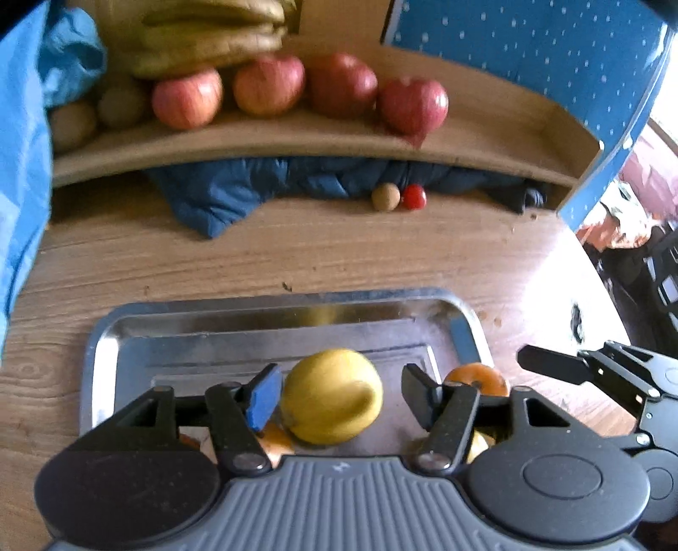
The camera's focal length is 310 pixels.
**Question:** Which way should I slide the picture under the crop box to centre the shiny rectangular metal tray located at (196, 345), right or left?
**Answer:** right

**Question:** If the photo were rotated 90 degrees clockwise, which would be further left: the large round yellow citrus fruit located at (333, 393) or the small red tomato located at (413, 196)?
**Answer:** the large round yellow citrus fruit

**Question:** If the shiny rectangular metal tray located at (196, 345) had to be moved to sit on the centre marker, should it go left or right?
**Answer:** right

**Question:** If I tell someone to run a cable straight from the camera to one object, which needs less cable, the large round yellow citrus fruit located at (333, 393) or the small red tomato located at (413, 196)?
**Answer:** the large round yellow citrus fruit

